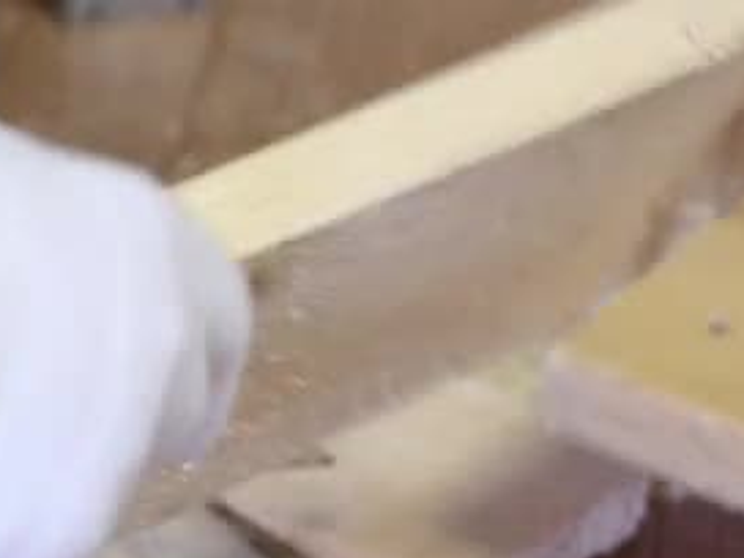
**Tell me the distance from the viewpoint to the wooden plank at (449,510). (in mm) Return JSON.**
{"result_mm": 950}

